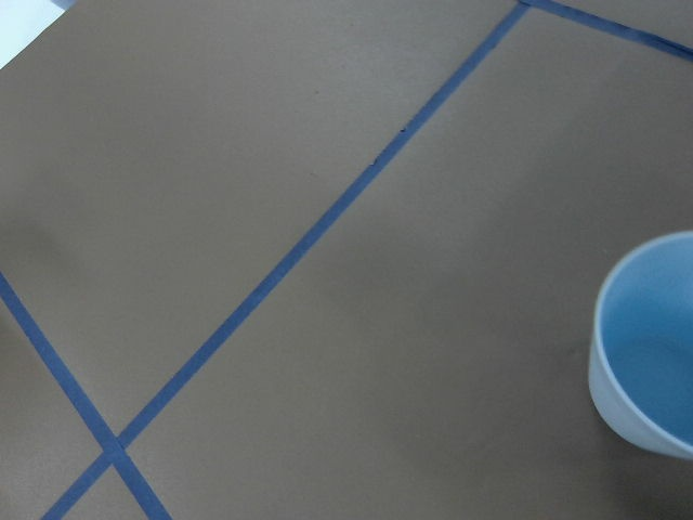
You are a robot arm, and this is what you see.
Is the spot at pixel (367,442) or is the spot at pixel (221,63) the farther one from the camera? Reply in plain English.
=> It's the spot at pixel (221,63).
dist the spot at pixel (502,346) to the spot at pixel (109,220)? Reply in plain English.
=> Roughly 28.9cm in a straight line.
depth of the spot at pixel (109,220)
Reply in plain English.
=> Somewhere near 37.2cm.
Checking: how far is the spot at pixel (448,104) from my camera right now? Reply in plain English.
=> I'd say 33.6cm.
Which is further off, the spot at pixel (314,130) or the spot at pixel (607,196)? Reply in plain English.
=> That would be the spot at pixel (314,130).
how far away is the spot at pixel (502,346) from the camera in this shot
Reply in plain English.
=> 26.3cm.
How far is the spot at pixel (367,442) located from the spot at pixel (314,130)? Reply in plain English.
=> 21.3cm or so.
